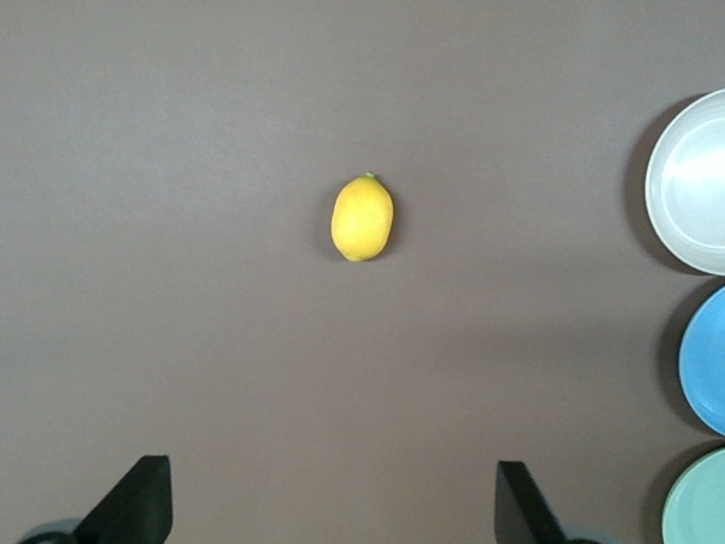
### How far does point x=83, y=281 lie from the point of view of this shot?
It's 633 millimetres away.

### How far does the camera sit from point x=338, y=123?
601 millimetres or so.

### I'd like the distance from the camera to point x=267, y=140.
I'd say 605 millimetres.

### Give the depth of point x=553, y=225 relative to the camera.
Point x=553, y=225 sits about 610 millimetres away.

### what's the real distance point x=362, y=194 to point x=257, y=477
They're about 363 millimetres apart.

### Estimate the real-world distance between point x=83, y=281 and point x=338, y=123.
The distance is about 342 millimetres.

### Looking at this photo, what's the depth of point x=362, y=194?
Somewhere near 562 millimetres.

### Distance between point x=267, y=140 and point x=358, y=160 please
They're about 102 millimetres apart.

